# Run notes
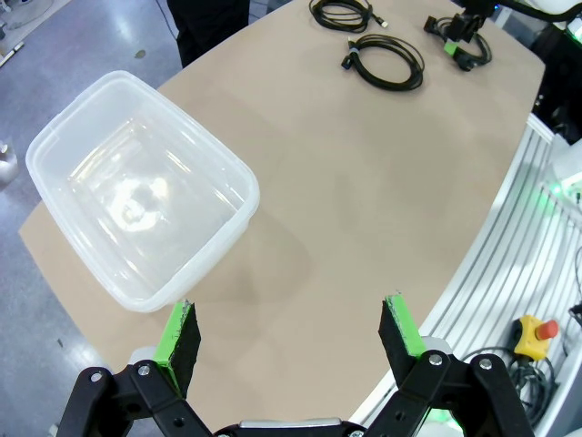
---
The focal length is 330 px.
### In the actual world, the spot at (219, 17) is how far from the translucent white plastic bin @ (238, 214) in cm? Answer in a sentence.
Measured point to point, the spot at (219, 17) and the translucent white plastic bin @ (238, 214) are 79.0 cm apart.

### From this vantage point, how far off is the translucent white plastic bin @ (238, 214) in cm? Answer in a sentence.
The z-distance from the camera to the translucent white plastic bin @ (238, 214) is 35.5 cm.

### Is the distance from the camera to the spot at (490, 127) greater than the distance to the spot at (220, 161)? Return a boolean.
True

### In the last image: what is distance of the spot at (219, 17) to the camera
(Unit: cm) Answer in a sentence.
The spot at (219, 17) sits 83.6 cm from the camera.

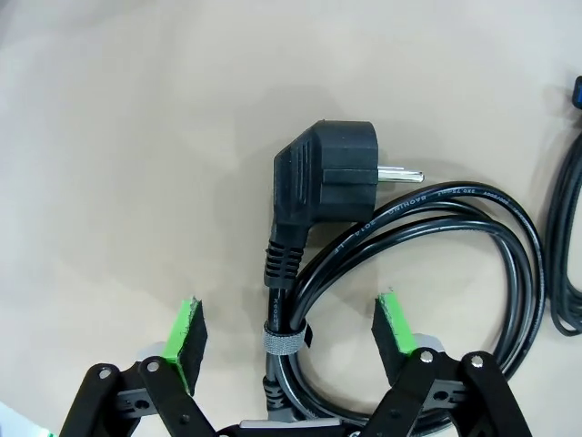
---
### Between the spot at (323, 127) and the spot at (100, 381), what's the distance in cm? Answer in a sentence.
The real-world distance between the spot at (323, 127) and the spot at (100, 381) is approximately 11.1 cm.

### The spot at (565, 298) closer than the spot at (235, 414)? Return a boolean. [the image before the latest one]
False

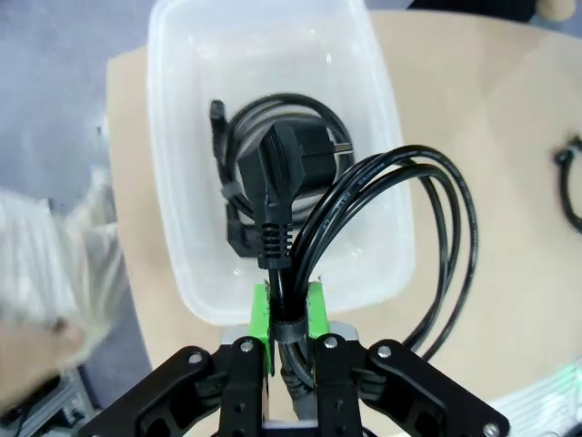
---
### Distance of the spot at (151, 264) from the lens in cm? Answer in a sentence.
From the viewpoint of this photo, the spot at (151, 264) is 38.7 cm away.

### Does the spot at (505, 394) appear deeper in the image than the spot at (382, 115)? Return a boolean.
True

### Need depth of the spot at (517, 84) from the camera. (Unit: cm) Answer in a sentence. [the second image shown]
The image puts the spot at (517, 84) at a depth of 12.4 cm.

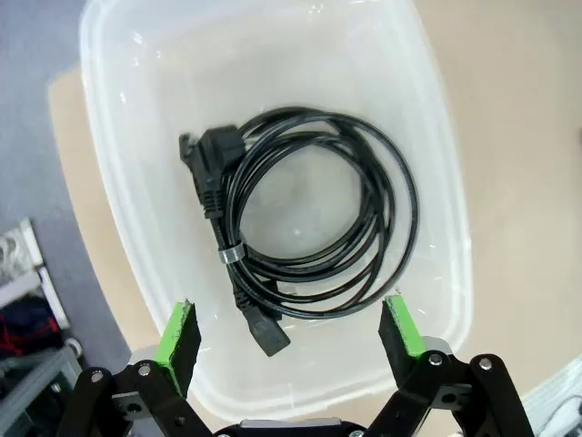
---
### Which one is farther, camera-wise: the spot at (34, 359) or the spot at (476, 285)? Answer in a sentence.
Looking at the spot at (34, 359) and the spot at (476, 285), the one further back is the spot at (34, 359).

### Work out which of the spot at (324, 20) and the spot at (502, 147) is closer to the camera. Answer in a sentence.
Between the spot at (324, 20) and the spot at (502, 147), the lens is nearest to the spot at (324, 20).

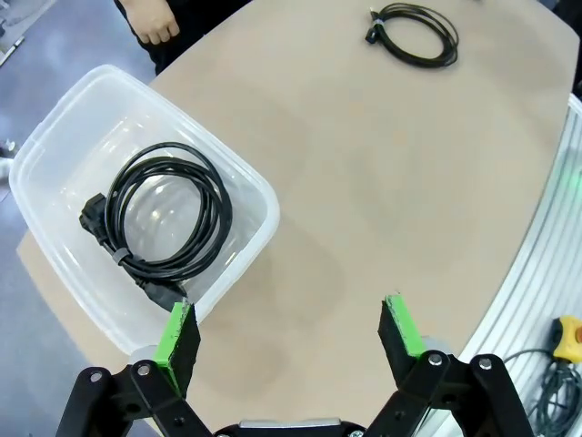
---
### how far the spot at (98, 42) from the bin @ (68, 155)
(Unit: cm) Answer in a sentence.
The vector from the spot at (98, 42) to the bin @ (68, 155) has a length of 195.7 cm.

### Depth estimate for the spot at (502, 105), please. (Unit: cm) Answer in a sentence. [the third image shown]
The image puts the spot at (502, 105) at a depth of 38.6 cm.

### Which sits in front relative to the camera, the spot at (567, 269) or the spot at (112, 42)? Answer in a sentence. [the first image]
The nearer to the camera, of the spot at (567, 269) and the spot at (112, 42), is the spot at (567, 269).

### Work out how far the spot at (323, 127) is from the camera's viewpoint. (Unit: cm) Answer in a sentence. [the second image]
The image puts the spot at (323, 127) at a depth of 10.7 cm.

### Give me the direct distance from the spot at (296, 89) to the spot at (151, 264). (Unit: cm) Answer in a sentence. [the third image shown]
Going straight from the spot at (296, 89) to the spot at (151, 264) covers 28.1 cm.

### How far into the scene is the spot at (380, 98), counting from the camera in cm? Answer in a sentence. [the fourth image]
Relative to the camera, the spot at (380, 98) sits at a depth of 29.1 cm.

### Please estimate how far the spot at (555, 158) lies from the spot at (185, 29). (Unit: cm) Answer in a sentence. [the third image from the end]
The spot at (555, 158) and the spot at (185, 29) sit about 55.2 cm from each other.

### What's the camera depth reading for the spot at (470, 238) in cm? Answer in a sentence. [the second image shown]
The spot at (470, 238) sits 14.4 cm from the camera.

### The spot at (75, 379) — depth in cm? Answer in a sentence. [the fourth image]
The range from the camera to the spot at (75, 379) is 109.1 cm.

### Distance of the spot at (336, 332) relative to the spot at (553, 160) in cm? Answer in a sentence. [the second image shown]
From the spot at (553, 160) to the spot at (336, 332) it is 14.9 cm.

